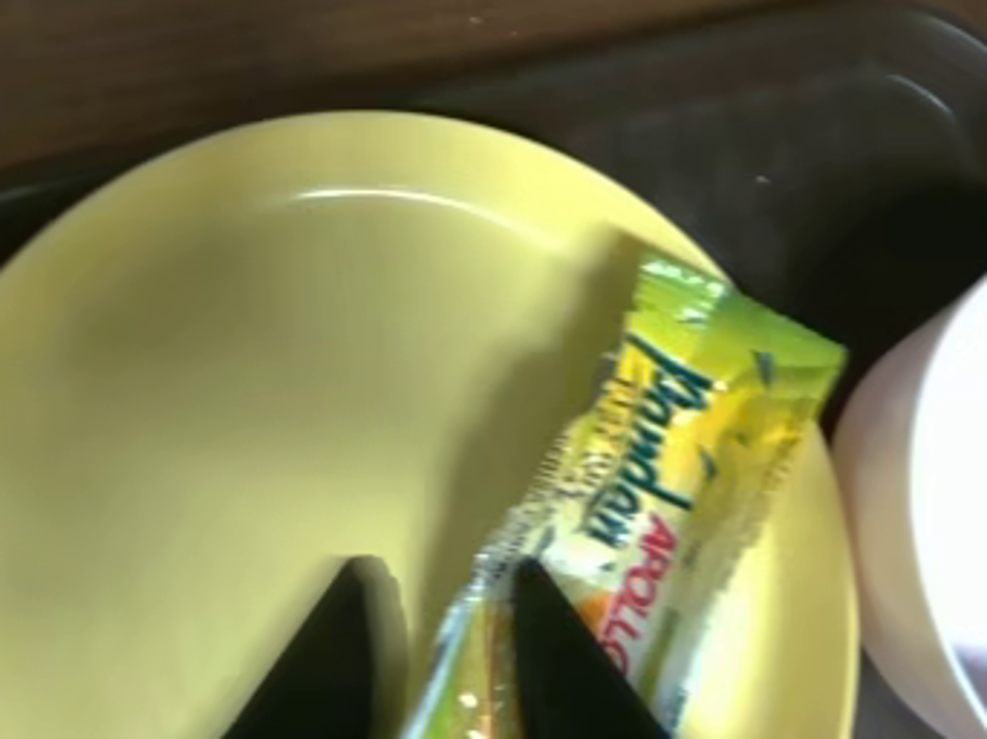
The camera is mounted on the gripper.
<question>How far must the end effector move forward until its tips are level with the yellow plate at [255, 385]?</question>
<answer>9.5 cm.</answer>
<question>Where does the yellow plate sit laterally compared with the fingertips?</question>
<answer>Left by 3.6 cm.</answer>
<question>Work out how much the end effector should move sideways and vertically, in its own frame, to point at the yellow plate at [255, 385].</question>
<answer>Left by 3.6 cm / down by 3.5 cm.</answer>
